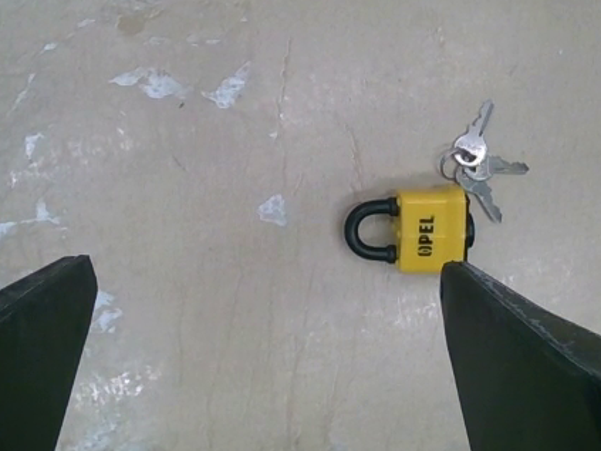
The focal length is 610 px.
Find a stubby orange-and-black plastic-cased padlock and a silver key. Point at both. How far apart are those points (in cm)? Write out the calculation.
Stubby orange-and-black plastic-cased padlock: at (432, 219), depth: about 32.0 cm
Silver key: at (475, 187), depth: about 35.1 cm
Gap across the image: about 3.5 cm
Depth gap = 35.1 - 32.0 = 3.1 cm
Straight-line distance = sqrt(gap across the image^2 + depth gap^2) = sqrt(3.5^2 + 3.1^2) = 4.7 cm
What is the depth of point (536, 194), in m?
0.356
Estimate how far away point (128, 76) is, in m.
0.327
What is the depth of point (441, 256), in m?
0.323
